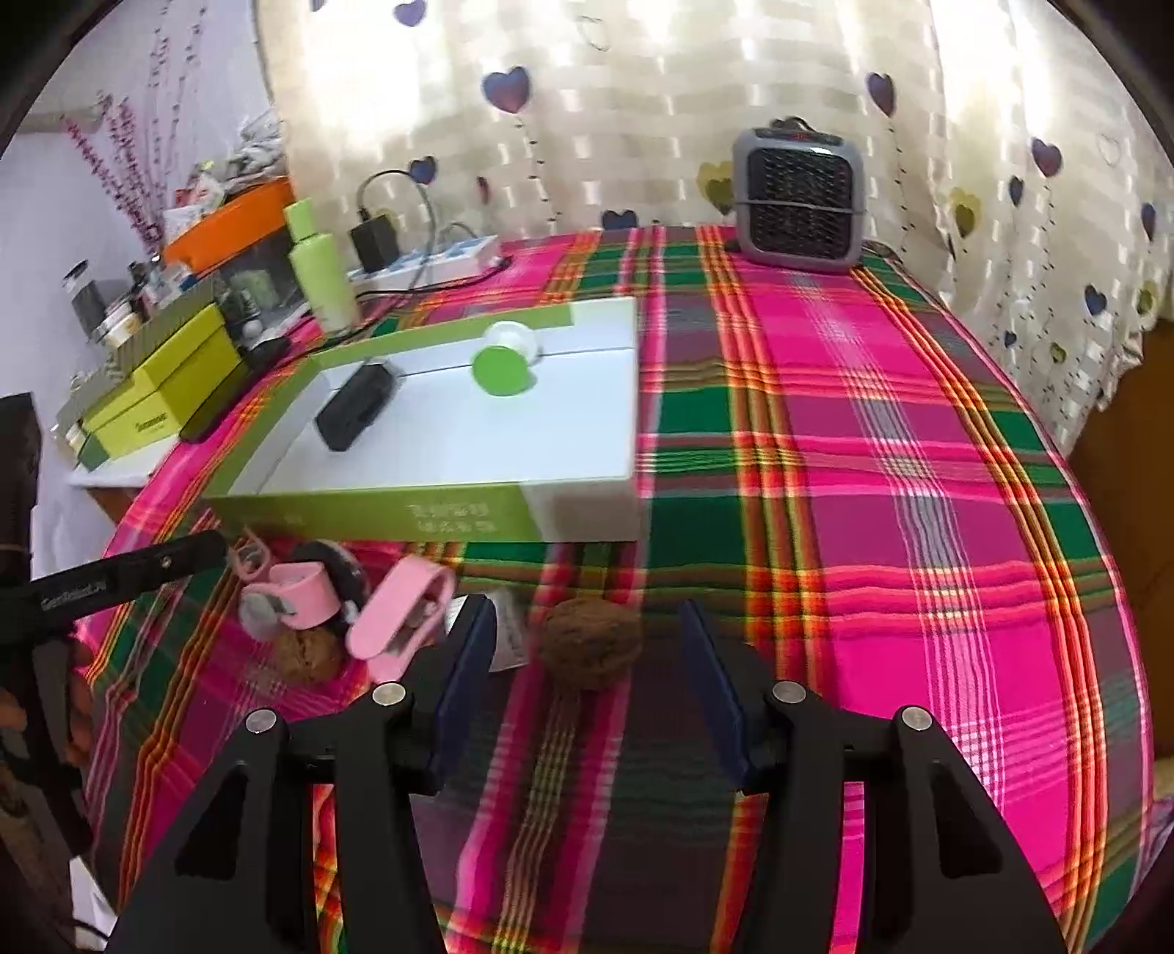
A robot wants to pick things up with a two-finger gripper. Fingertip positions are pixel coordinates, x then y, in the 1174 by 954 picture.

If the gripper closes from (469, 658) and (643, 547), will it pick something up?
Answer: No

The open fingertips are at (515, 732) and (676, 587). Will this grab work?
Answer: Yes

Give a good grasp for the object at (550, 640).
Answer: [[590, 716], [596, 594]]

